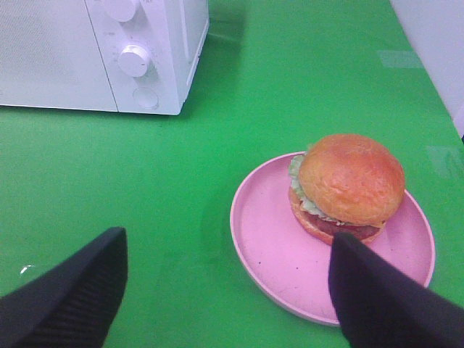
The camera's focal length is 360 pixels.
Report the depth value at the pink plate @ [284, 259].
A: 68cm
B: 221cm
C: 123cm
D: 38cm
D: 38cm
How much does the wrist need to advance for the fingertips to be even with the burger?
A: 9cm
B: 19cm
B: 19cm
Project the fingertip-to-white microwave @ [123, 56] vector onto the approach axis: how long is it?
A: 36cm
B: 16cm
A: 36cm
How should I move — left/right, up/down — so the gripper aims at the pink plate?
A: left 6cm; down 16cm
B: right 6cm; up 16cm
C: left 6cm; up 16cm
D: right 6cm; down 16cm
D: right 6cm; down 16cm
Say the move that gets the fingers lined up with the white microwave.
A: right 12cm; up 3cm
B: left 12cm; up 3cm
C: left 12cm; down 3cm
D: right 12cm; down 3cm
B: left 12cm; up 3cm
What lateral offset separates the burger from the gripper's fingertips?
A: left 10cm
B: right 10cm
B: right 10cm
